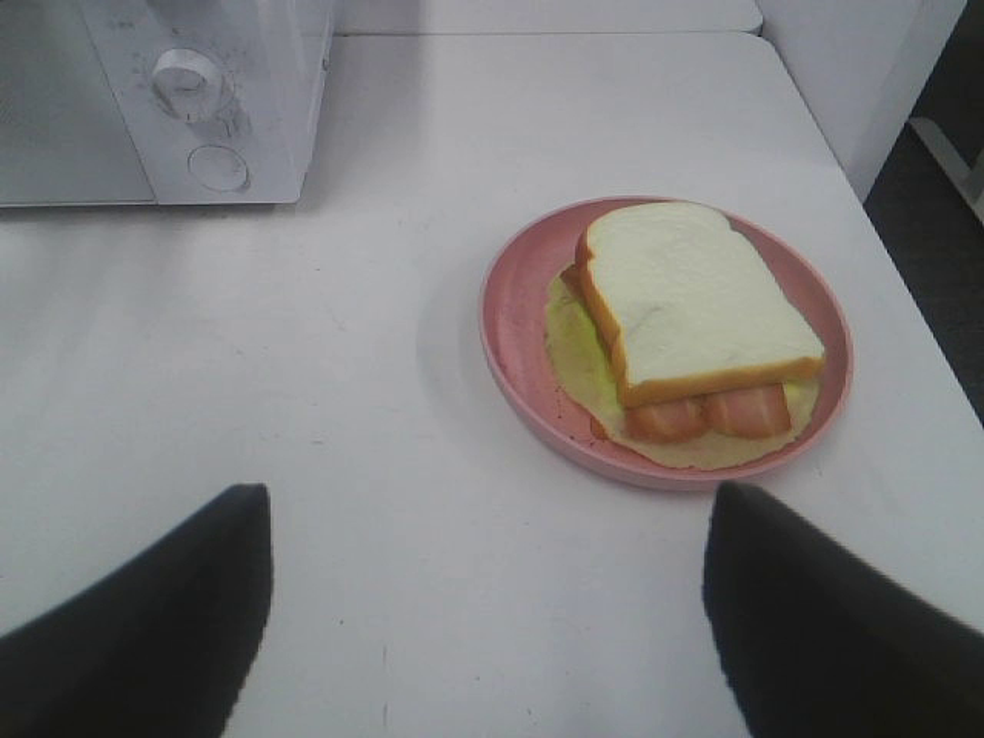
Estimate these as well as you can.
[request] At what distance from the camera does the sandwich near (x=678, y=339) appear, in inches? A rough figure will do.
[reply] 16 inches
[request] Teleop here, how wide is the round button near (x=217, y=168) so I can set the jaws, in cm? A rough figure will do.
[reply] 4 centimetres
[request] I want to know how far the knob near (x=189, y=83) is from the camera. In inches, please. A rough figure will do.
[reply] 17 inches
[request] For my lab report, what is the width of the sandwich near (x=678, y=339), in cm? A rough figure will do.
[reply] 13 centimetres
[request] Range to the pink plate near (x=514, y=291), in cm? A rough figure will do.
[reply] 47 centimetres
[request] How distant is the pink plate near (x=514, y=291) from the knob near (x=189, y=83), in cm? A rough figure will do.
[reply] 21 centimetres
